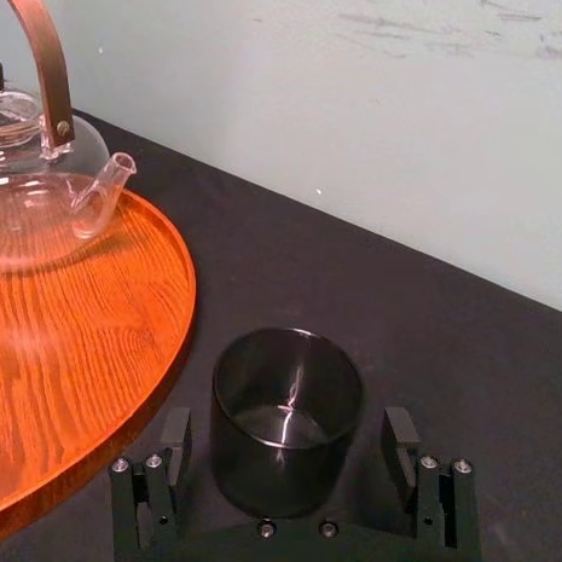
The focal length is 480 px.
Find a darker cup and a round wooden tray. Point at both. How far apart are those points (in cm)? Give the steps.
Darker cup: pixel (285, 386), depth ≈ 24.7 cm
Round wooden tray: pixel (33, 374), depth ≈ 25.5 cm
Gap in the image plane ≈ 13.6 cm
Depth gap = 25.5 - 24.7 = 0.8 cm
Distance = sqrt(gap in the image plane^2 + depth gap^2) = sqrt(13.6^2 + 0.8^2) = 13.6 cm
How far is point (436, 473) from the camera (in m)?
0.151
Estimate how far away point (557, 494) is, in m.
0.235
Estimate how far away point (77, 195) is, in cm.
30.4
